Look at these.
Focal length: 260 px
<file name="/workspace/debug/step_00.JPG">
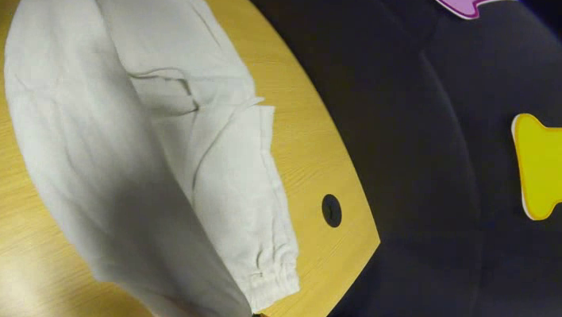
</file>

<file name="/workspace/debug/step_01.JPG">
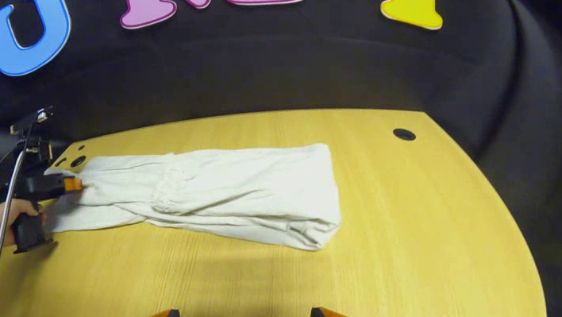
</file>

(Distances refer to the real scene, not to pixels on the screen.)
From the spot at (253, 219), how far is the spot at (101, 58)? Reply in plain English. The distance from the spot at (253, 219) to the spot at (101, 58) is 52.9 cm.
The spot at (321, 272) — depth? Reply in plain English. By my estimate, the spot at (321, 272) is 28.2 cm from the camera.
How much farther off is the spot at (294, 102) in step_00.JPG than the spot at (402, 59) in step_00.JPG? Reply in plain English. From the viewpoint, the spot at (294, 102) in step_00.JPG is farther than the spot at (402, 59) in step_00.JPG by approximately 9.2 cm.
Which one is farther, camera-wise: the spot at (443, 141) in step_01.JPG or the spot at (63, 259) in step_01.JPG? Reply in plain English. Out of the spot at (443, 141) in step_01.JPG and the spot at (63, 259) in step_01.JPG, the one further from the camera is the spot at (443, 141) in step_01.JPG.
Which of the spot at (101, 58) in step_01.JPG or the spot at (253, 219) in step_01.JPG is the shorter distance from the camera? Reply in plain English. Out of the spot at (101, 58) in step_01.JPG and the spot at (253, 219) in step_01.JPG, closest to the camera is the spot at (253, 219) in step_01.JPG.
